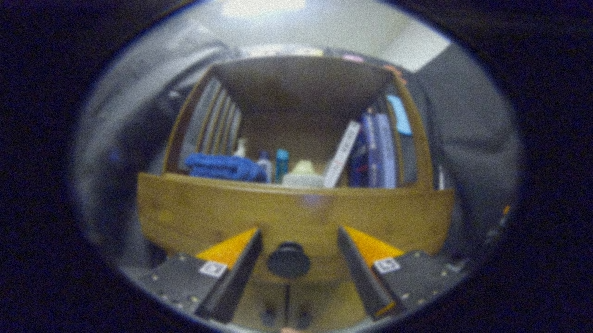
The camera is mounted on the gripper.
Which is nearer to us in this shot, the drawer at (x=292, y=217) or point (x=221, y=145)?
The drawer at (x=292, y=217).

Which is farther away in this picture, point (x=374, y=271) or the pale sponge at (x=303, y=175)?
The pale sponge at (x=303, y=175).

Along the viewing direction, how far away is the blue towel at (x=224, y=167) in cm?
28.3 cm.

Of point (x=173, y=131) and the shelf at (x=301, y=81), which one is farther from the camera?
The shelf at (x=301, y=81).

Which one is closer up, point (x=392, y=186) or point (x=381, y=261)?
Point (x=381, y=261).

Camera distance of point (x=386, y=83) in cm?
35.4 cm.

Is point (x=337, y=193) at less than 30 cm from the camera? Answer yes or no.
Yes.

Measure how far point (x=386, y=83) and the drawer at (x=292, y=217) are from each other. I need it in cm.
52.9 cm.

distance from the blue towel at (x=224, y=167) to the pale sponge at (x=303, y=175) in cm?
16.3 cm.

